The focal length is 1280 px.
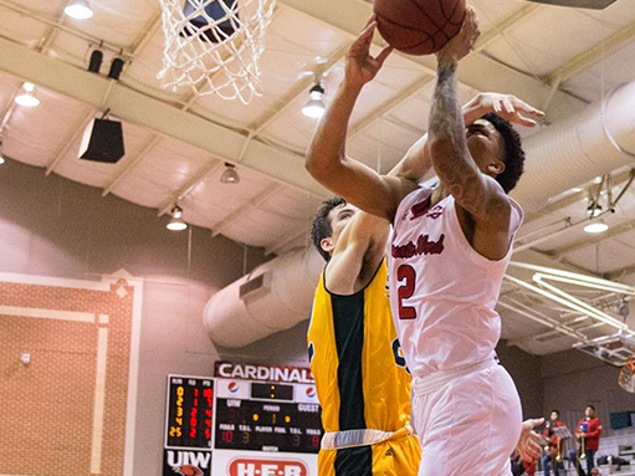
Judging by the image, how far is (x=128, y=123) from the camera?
20.1 metres

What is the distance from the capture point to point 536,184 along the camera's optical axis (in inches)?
627

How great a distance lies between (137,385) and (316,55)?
9.74 meters

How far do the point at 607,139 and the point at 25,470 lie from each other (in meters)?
13.3

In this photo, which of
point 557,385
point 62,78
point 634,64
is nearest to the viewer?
point 634,64

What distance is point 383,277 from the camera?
4.96 meters

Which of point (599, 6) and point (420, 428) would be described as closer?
point (420, 428)

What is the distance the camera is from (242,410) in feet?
79.3

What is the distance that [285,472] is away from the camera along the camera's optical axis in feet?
79.5

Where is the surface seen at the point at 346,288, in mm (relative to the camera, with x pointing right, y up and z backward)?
(110, -195, -4922)

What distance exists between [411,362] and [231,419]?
2047 centimetres

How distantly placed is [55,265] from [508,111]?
2140cm

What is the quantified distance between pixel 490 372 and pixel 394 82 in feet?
45.7

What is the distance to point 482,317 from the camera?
3.82 meters

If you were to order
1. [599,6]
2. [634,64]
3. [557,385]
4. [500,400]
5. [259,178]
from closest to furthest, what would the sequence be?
1. [500,400]
2. [599,6]
3. [634,64]
4. [259,178]
5. [557,385]

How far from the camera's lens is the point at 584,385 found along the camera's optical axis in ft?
91.1

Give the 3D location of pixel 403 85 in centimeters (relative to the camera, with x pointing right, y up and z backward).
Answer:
(117, 210, -1754)

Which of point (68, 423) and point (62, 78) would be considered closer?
point (62, 78)

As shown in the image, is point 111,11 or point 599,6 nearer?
point 599,6

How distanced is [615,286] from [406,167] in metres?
18.8

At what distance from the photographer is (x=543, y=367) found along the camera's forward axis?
96.6ft

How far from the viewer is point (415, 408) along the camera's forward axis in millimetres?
3877

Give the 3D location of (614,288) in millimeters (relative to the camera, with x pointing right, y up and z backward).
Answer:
(5286, -910, -22471)
